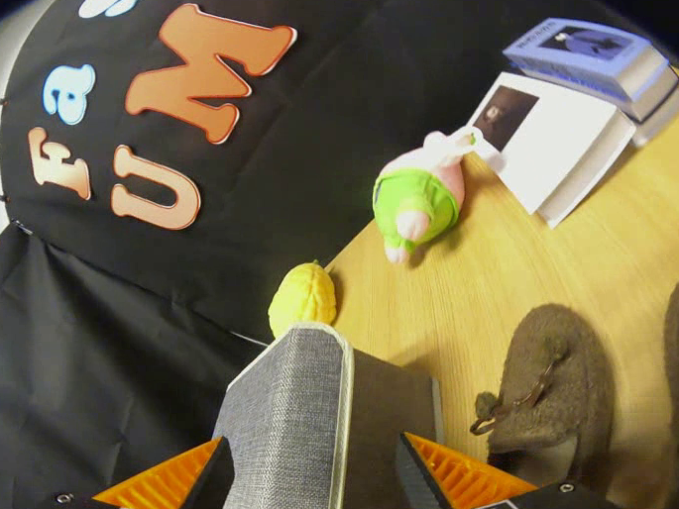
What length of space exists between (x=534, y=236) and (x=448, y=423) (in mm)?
243

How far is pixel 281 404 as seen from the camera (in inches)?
7.89

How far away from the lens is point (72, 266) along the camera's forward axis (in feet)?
3.216

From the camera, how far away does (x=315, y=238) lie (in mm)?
901

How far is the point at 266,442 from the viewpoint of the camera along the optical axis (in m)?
0.179

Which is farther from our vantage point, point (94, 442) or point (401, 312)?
point (94, 442)

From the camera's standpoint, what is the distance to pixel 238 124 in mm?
668

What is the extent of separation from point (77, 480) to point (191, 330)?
791mm

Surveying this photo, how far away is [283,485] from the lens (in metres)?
0.150

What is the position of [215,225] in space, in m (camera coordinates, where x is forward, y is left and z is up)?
(0.899, 0.356, 0.107)

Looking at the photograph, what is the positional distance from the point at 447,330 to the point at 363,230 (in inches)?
19.16

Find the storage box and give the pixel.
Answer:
[390,472]

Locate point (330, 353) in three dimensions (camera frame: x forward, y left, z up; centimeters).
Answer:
(24.6, 0.6, -8.9)

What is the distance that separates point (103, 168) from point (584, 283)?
3.623 feet

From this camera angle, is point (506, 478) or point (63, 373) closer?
point (506, 478)

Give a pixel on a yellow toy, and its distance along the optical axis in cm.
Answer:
[303, 298], 59.3 cm

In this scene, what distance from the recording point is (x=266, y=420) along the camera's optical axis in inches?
7.87

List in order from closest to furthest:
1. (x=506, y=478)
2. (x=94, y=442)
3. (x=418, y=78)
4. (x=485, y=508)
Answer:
(x=485, y=508)
(x=506, y=478)
(x=418, y=78)
(x=94, y=442)

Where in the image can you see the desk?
(622, 236)

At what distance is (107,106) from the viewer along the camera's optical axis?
0.606 m
